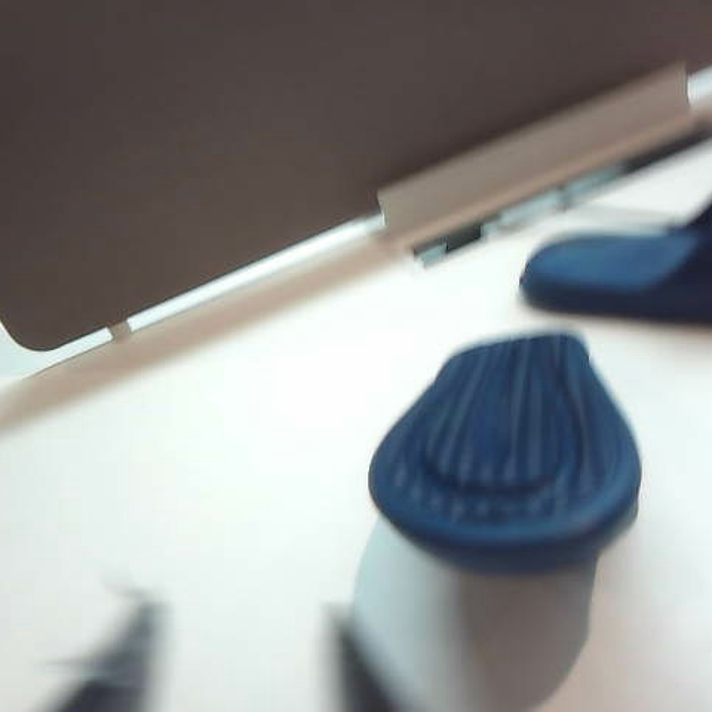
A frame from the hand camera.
1. I need the approach-axis distance from the fingertips to the tipped slipper @ (503, 447). (in metres) Answer in JSON.
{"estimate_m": 0.166}
2. How far is the tipped slipper @ (503, 447) displaced sideways from the gripper fingers? (in metres) Answer in JSON. Count right as positive.
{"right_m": 0.090}
